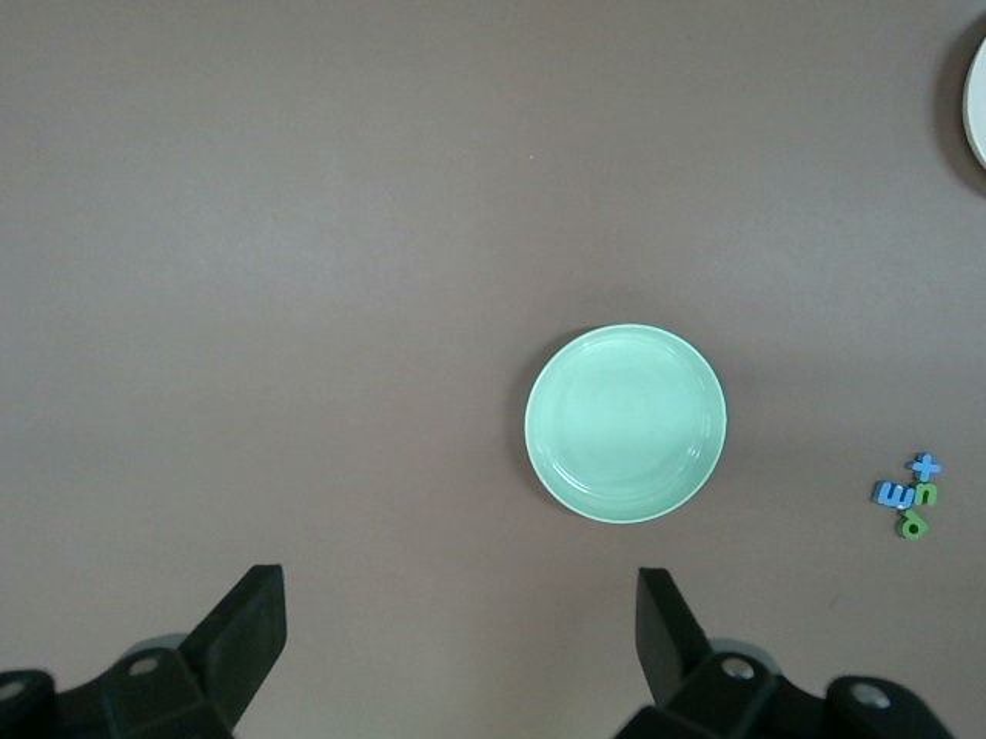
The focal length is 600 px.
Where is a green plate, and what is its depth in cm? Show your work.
Location: (624, 424)
Opposite edges: (526, 424), (726, 424)
Size in pixels = 726 - 526 = 200 px
Physical size: about 19.8 cm
Depth = focal length * physical size / size in pixels = 600 * 19.8 / 200 = 59.4 cm
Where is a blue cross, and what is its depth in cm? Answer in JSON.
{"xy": [922, 465], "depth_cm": 62.1}
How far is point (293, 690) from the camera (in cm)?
63.8
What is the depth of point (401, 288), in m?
0.59
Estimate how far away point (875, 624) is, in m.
0.65
